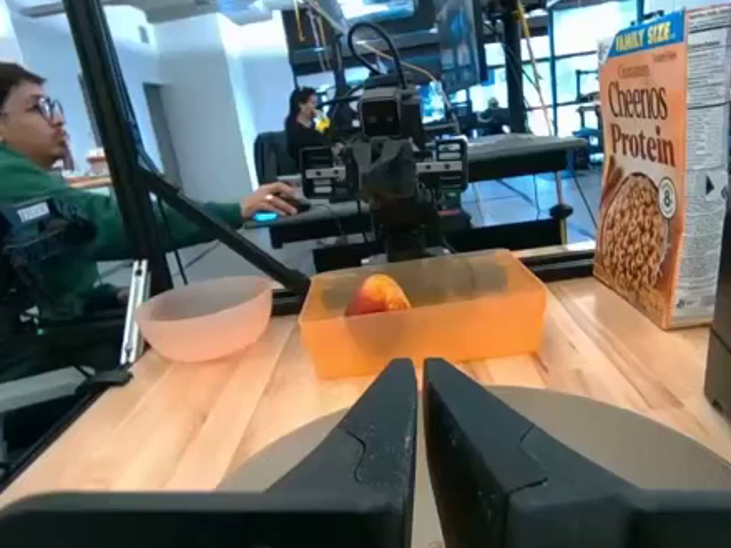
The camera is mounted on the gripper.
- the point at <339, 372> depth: 55.4 cm.
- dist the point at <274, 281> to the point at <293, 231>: 44.6 cm.
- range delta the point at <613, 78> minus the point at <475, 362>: 8.4 cm.
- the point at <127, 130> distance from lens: 70.1 cm.
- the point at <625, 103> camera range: 59.8 cm.
